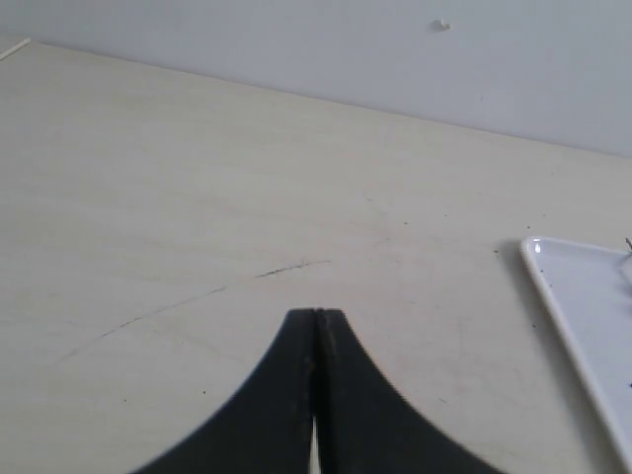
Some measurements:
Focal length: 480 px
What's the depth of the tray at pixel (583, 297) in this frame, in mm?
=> 411 mm
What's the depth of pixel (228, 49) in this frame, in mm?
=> 628 mm
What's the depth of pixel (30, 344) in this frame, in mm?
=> 286 mm
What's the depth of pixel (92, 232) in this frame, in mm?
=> 370 mm
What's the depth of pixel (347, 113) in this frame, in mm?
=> 641 mm
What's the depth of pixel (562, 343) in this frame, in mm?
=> 367 mm
